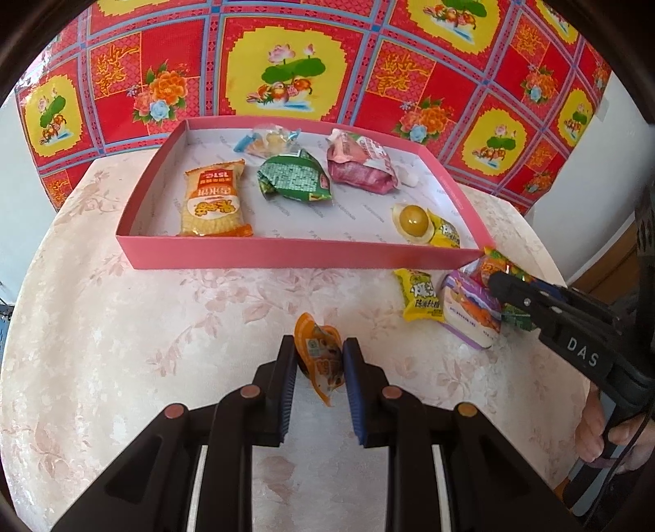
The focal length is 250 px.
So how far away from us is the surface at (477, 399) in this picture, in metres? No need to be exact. 0.13 metres
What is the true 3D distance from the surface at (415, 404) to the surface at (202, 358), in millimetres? 103 millimetres
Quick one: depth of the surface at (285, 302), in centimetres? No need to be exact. 15 centimetres
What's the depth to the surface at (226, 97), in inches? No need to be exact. 8 inches
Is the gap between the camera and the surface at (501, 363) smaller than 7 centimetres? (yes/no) No
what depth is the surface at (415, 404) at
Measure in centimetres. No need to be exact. 7 centimetres
